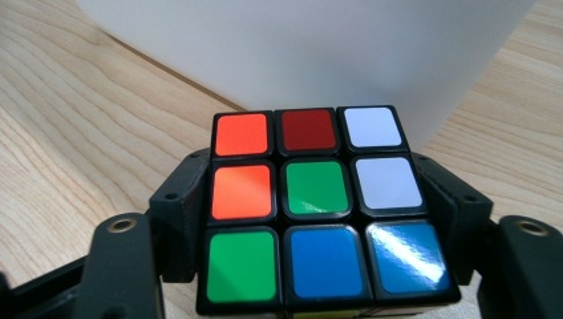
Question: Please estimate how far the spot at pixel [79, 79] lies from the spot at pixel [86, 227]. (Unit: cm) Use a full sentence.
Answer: A straight line from the spot at pixel [79, 79] to the spot at pixel [86, 227] would be 10.8 cm long.

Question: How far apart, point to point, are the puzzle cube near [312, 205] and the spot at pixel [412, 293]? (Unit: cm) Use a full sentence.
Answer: The 3D distance between the puzzle cube near [312, 205] and the spot at pixel [412, 293] comes to 3.0 cm.

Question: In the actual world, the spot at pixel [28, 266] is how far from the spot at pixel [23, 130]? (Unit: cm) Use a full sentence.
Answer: The distance separating the spot at pixel [28, 266] and the spot at pixel [23, 130] is roughly 8.3 cm.

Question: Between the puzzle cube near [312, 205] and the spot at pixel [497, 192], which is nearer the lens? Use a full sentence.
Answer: Between the spot at pixel [497, 192] and the puzzle cube near [312, 205], the one more in the foreground is the puzzle cube near [312, 205].

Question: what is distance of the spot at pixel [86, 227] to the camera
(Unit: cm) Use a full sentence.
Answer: The z-distance from the camera to the spot at pixel [86, 227] is 12.9 cm.

